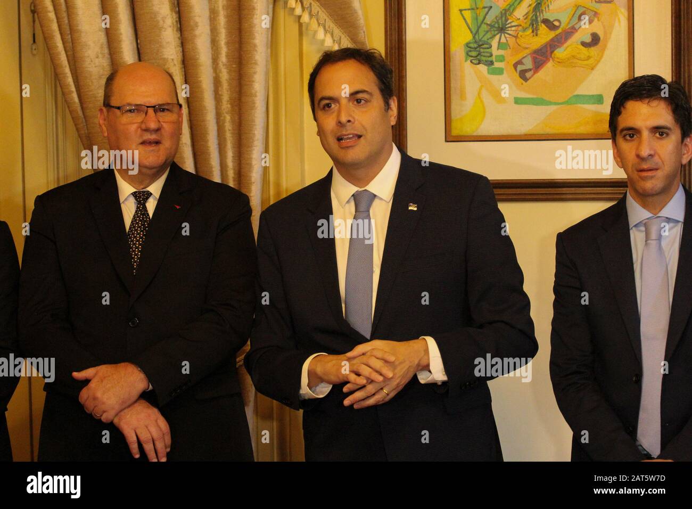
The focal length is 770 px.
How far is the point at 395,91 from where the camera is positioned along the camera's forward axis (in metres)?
3.47

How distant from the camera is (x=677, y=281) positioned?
2449 mm

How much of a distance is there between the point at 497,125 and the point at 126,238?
170 centimetres

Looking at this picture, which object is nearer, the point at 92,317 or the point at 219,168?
the point at 92,317

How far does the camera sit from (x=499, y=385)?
3.48m

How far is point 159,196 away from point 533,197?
1.64 m

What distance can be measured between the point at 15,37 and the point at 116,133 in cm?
123

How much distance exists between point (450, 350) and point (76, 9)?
236cm

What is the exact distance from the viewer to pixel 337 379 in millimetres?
2316

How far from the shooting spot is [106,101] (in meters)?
2.87

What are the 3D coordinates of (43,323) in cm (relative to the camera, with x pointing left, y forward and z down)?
(103, 261, 24)

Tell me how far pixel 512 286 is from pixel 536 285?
1.09m

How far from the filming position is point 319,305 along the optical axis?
252 cm

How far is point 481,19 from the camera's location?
3.41 meters

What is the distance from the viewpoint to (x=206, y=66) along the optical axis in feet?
11.4

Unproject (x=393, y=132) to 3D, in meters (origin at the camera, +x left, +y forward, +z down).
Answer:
(-0.22, 3.47, -0.55)

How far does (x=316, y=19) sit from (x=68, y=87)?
3.87ft

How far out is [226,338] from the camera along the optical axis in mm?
2609

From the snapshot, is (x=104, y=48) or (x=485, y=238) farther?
(x=104, y=48)

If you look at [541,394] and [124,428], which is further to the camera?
[541,394]

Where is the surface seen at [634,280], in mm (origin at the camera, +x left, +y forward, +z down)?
(-945, 2514, 85)
